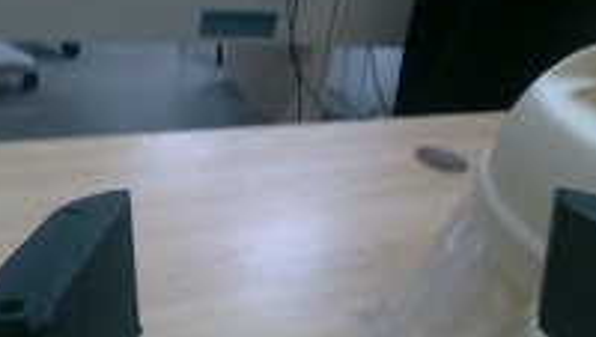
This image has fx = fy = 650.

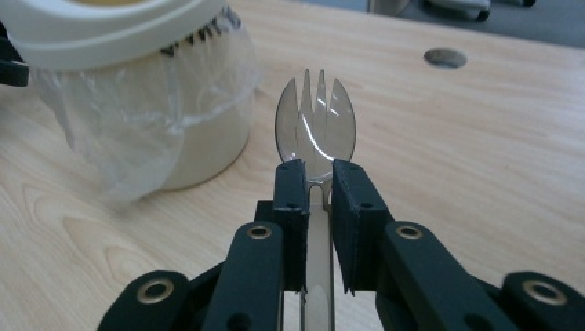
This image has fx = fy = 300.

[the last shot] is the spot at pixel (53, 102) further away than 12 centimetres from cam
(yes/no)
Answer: yes
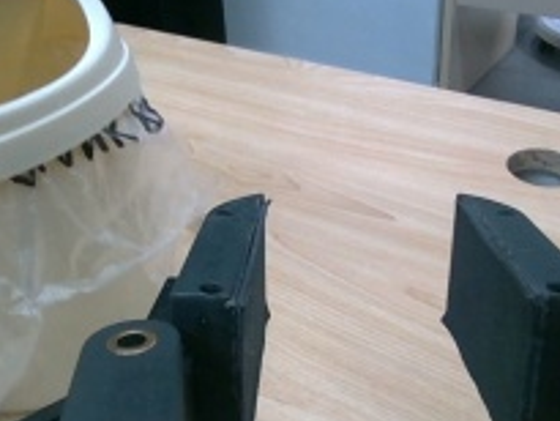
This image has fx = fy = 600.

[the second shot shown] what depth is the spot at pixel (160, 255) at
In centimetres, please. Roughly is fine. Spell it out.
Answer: twenty-two centimetres
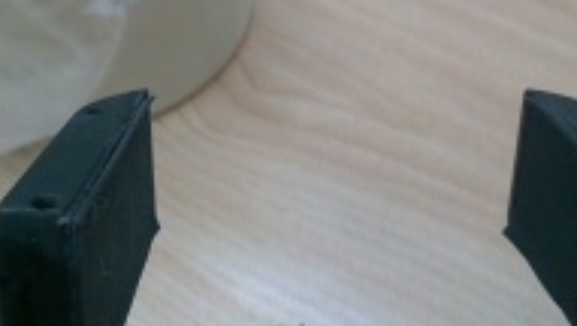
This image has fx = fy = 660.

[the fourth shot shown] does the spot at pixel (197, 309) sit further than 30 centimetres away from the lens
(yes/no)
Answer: no
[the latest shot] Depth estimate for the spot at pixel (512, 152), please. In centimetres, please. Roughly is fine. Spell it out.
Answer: twenty-three centimetres
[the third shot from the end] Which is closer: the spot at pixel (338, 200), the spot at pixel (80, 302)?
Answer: the spot at pixel (338, 200)
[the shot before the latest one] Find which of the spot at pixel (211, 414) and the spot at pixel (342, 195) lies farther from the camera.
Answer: the spot at pixel (342, 195)
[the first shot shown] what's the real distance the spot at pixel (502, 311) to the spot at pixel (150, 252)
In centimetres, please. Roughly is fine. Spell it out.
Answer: twenty-two centimetres
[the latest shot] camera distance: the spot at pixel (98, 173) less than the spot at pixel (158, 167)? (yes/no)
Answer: yes
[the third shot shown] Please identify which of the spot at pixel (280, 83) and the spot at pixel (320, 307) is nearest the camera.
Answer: the spot at pixel (320, 307)
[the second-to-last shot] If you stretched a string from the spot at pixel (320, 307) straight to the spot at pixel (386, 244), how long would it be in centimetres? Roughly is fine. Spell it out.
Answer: six centimetres
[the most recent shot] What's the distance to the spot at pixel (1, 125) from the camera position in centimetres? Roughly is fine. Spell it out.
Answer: twenty-two centimetres
